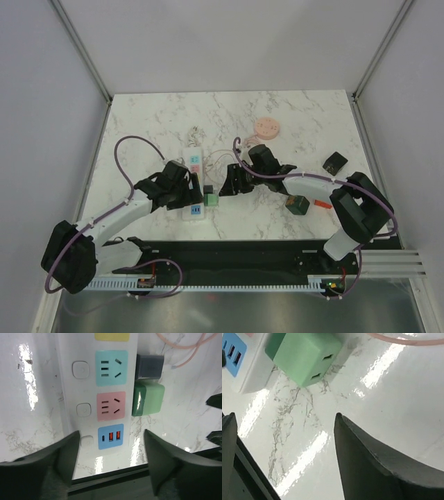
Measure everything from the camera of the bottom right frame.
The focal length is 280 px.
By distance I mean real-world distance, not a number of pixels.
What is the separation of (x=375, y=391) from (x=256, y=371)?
98 millimetres

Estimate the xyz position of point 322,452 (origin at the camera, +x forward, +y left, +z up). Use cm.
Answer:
(24.0, 0.9, -2.9)

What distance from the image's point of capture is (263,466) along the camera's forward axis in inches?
11.46

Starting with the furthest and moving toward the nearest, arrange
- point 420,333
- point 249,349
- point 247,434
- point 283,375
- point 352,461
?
point 247,434 → point 283,375 → point 249,349 → point 420,333 → point 352,461

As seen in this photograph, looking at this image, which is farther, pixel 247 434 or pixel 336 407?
pixel 247 434

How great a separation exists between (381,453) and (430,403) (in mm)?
95

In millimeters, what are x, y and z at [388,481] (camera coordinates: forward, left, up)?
(75, -13, -16)

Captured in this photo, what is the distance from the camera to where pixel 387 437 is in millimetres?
203

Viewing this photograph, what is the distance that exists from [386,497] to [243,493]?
278 millimetres

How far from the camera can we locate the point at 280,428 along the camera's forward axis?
0.863 ft

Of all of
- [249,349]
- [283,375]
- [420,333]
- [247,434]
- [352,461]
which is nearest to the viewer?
[352,461]

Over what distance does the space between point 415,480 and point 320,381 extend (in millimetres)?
158

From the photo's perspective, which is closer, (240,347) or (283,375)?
(240,347)

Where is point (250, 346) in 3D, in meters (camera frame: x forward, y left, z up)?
(0.215, 0.065, 0.056)

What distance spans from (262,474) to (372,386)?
16.2 centimetres

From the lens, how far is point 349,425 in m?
0.13

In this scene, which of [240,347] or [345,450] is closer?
[345,450]

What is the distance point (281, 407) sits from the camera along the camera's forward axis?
10.06 inches

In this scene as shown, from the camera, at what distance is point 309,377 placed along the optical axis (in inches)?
7.82

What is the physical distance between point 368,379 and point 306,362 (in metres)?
0.04

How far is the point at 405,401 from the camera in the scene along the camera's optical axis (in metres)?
0.19

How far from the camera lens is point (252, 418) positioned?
28.3 cm

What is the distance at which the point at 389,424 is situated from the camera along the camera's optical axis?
0.20 metres
